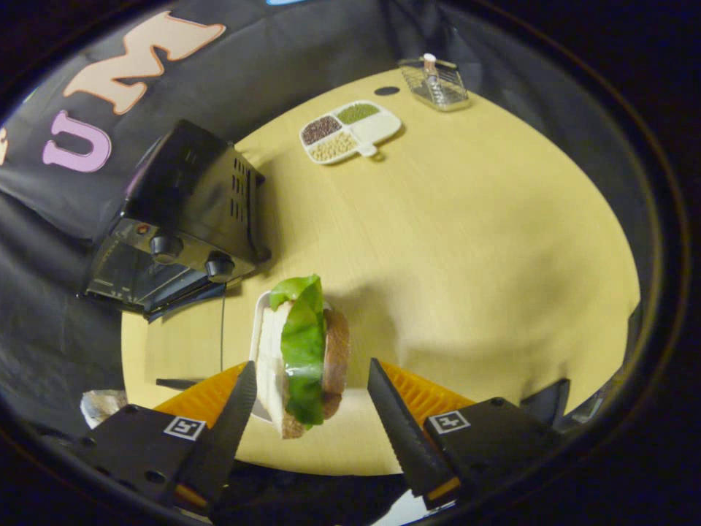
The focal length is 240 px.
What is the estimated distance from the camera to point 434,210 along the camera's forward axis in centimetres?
25.6

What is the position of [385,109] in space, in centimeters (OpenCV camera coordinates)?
(7.5, -31.1, 33.8)

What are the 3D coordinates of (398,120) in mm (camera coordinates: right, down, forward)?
(88, -262, 318)

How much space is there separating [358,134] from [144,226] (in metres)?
0.335

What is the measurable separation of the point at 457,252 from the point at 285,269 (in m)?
0.205

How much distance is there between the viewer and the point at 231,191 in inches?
11.37

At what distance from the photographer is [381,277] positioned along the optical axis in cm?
24.5

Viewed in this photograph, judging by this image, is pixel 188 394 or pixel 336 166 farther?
pixel 336 166

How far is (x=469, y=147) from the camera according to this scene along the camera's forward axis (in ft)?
0.893

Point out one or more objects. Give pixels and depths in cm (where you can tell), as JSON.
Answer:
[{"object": "white plate", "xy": [258, 332]}, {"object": "toaster oven", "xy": [179, 219], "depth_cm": 19.3}, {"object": "lettuce leaf", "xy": [302, 336]}, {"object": "clear container", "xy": [435, 84]}, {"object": "round wooden table", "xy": [483, 241], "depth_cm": 21.9}]

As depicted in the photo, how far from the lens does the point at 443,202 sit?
0.255m

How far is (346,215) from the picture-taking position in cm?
29.8

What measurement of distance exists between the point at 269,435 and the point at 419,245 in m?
0.303

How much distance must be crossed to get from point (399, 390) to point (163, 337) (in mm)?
473

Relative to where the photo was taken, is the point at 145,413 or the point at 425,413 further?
the point at 425,413

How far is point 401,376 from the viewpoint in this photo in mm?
119

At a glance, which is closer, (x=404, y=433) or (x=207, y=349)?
(x=404, y=433)

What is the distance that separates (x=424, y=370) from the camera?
187mm
